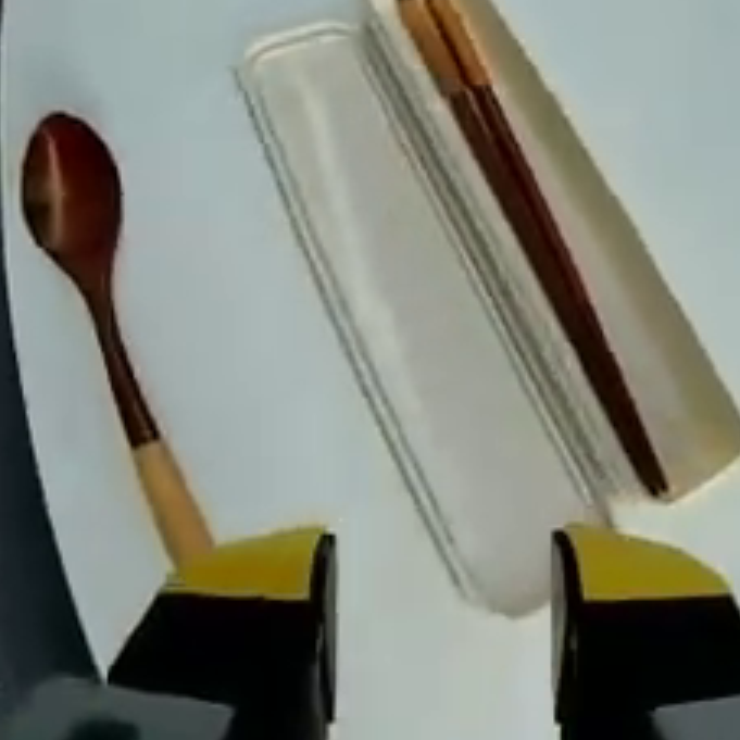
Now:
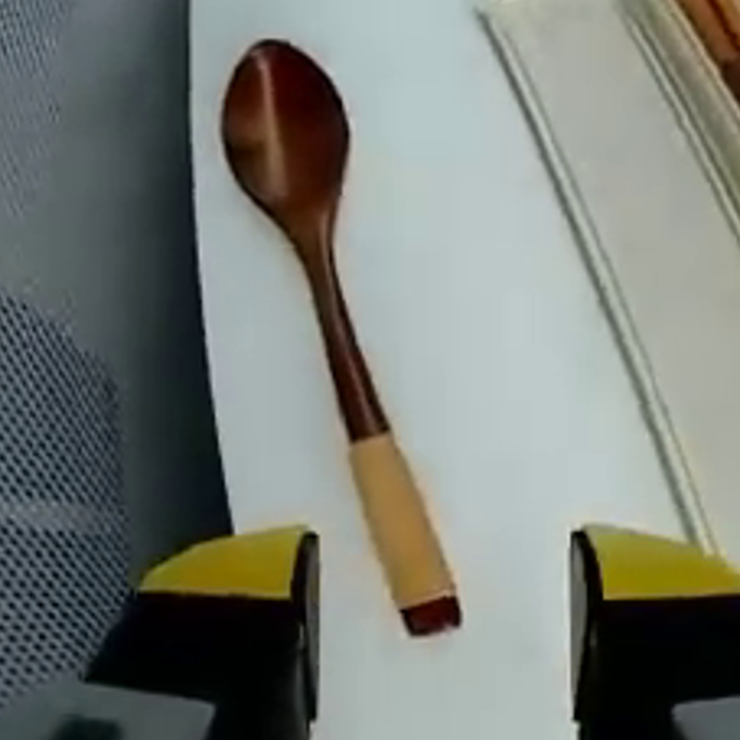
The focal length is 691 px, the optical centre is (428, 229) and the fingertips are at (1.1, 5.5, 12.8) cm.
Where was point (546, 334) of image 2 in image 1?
[285, 350]
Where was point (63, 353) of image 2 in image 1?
out of view
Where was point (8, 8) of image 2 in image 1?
out of view
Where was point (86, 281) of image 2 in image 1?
out of view
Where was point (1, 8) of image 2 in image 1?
out of view
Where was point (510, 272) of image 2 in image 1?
[255, 299]
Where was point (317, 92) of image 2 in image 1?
[94, 158]
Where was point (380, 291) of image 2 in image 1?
[151, 323]
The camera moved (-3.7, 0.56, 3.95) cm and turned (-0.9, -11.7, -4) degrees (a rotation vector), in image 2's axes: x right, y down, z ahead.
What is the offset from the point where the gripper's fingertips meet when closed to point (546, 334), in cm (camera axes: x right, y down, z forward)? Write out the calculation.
Match in image 1: (285, 350)
Lens distortion: small
Corrected for the turn = (285, 350) rotated by (0.9, 11.7, 4) degrees = (421, 331)
Parallax in x = 421 - 546 = -125 px
Pixels from centre = 421 - 428 = -7 px
Depth = (focal length * move right - pixels from centre * move ahead) / parallax = (691 * (-3.7) - (-7) * 3.95) / (-125) = (-2556.7 - (-27.65)) / (-125) = -2529.05 / (-125) = 20.2 cm
Right of the camera = (x - centre x) * depth / focal length = (546 - 428) * 20.2 / 691 = 3.4 cm
Down from the camera = (y - centre y) * depth / focal length = (334 - 229) * 20.2 / 691 = 3.1 cm
Offset = (right, down, depth) - fingertips = (3.4, 3.1, 20.2) - (1.1, 5.5, 12.8) = (2.3, -2.4, 7.4) cm
Is that point where the fingertips would close? no
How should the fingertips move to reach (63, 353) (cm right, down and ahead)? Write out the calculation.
Match in image 1: out of view, so can't triangulate
Depth by eye ~ 17.8 cm
Right of the camera ~ -10.6 cm
Down from the camera ~ 3.6 cm
Offset = (right, down, depth) - fingertips = (-10.6, 3.6, 17.8) - (1.1, 5.5, 12.8) = (-11.7, -1.9, 5.0) cm
Is that point where the fingertips would close? no
